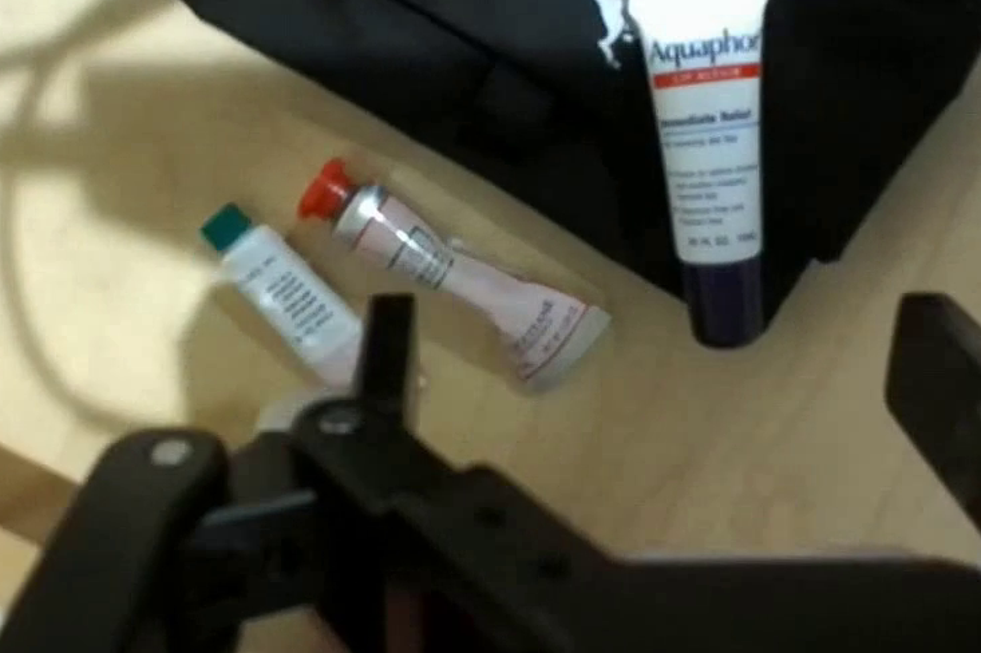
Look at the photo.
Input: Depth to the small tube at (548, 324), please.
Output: 253 mm.
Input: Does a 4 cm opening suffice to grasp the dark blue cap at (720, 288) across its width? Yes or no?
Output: Yes.
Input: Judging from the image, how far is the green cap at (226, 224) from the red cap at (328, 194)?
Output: 29 mm.
